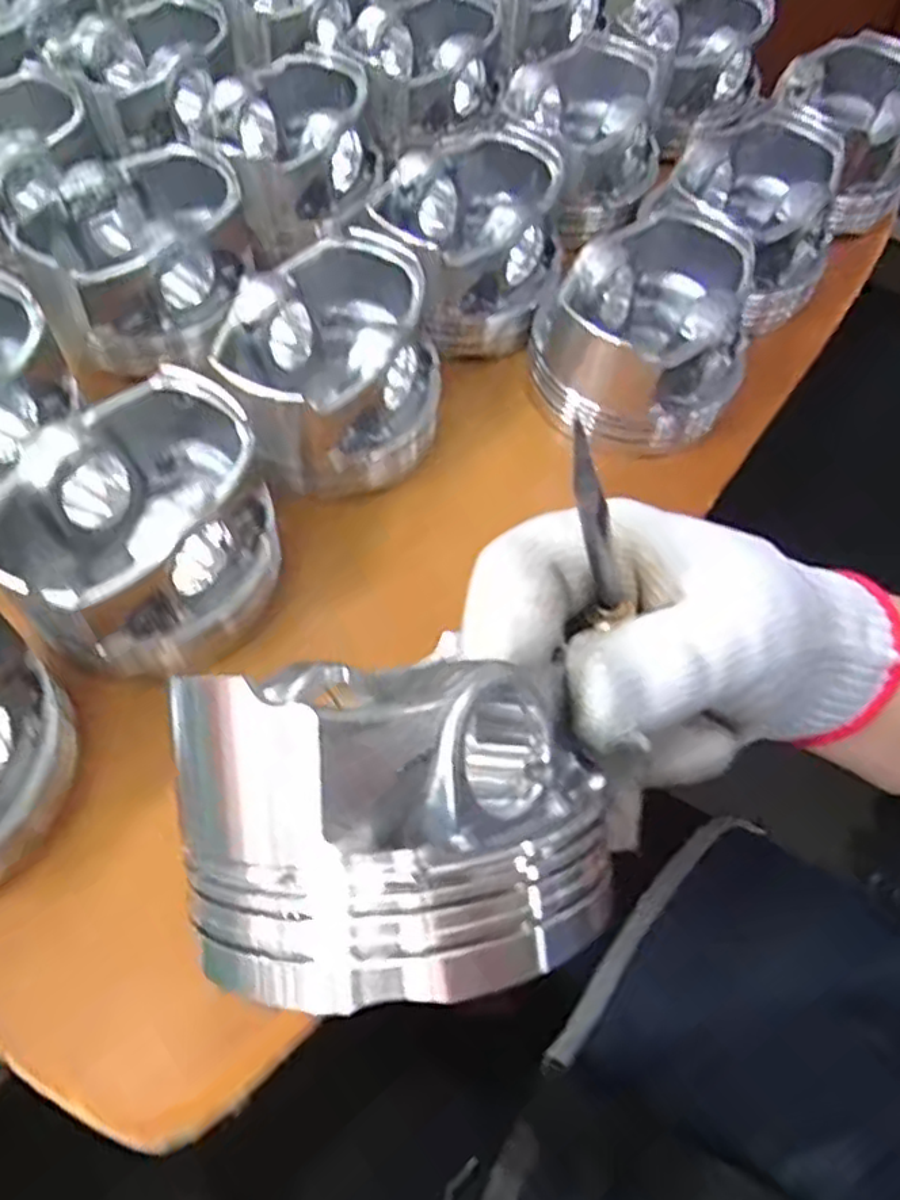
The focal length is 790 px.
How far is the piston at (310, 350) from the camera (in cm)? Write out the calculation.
Edge pixels: (328, 238), (328, 496)
Real size ≈ 9.2 cm
Apparent size = 496 - 238 = 258 px
Distance from the camera = focal length · real size / apparent size = 790 · 9.2 / 258 = 28.2 cm
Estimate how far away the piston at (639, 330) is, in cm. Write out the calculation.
Edge pixels: (659, 213), (658, 454)
Real size ≈ 9.1 cm
Apparent size = √((659 - 658)² + (454 - 213)²) = 241 px
Distance from the camera = focal length · real size / apparent size = 790 · 9.1 / 241 = 29.8 cm
